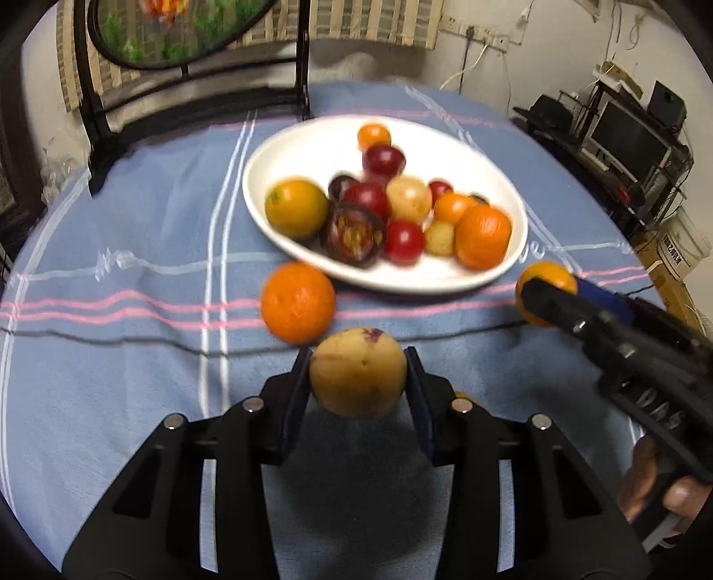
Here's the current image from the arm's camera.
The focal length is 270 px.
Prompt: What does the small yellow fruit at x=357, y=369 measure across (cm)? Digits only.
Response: 3.9

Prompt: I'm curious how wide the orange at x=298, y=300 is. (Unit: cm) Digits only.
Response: 4.3

